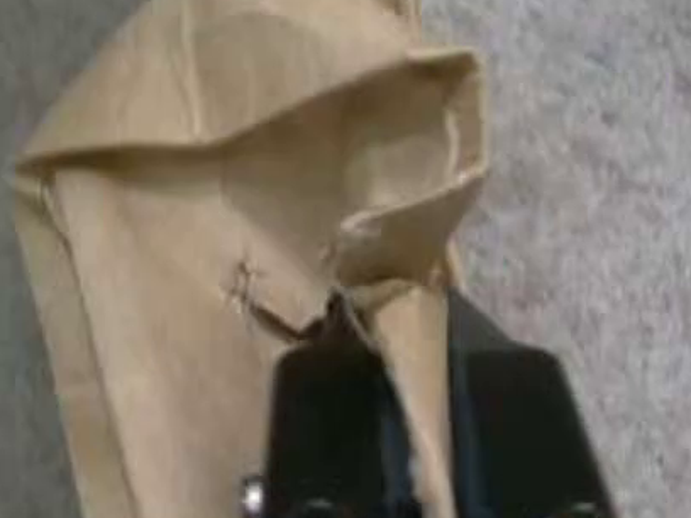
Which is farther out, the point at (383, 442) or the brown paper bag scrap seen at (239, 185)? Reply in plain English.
The brown paper bag scrap seen at (239, 185) sits farther back.
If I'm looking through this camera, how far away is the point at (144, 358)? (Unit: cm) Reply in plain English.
13.3 centimetres, roughly.
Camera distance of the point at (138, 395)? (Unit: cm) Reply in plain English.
13.1 centimetres, roughly.
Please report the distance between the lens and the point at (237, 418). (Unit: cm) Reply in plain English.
Depth: 13.4 centimetres.
